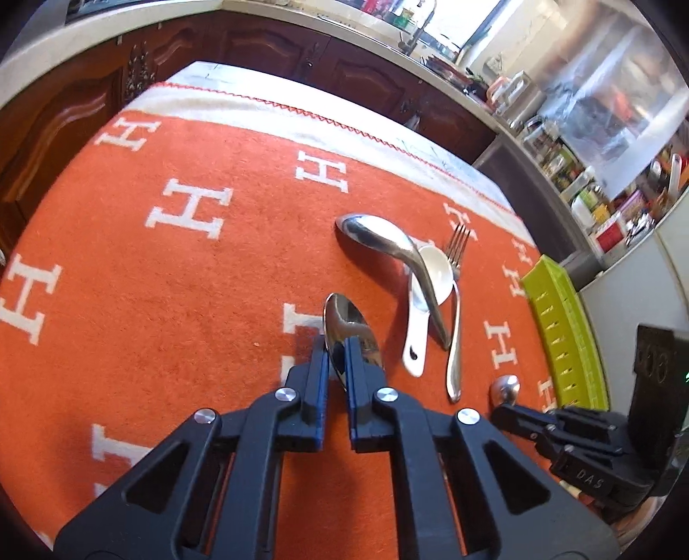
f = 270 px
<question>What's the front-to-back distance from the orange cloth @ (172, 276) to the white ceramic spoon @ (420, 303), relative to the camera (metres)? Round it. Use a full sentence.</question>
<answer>Taking the orange cloth @ (172, 276) as the reference, the white ceramic spoon @ (420, 303) is farther away by 0.05 metres.</answer>
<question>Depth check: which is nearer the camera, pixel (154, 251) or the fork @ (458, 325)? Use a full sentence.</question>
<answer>Of pixel (154, 251) and the fork @ (458, 325), nearest the camera position is pixel (154, 251).</answer>
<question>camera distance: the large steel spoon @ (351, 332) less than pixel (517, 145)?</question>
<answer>Yes.</answer>
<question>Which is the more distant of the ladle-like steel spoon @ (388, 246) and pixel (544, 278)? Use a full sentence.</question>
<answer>Comparing the ladle-like steel spoon @ (388, 246) with pixel (544, 278), the object at greater depth is pixel (544, 278).</answer>
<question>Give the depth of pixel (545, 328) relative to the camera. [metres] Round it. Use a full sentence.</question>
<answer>In this image, the depth of pixel (545, 328) is roughly 0.24 metres.</answer>
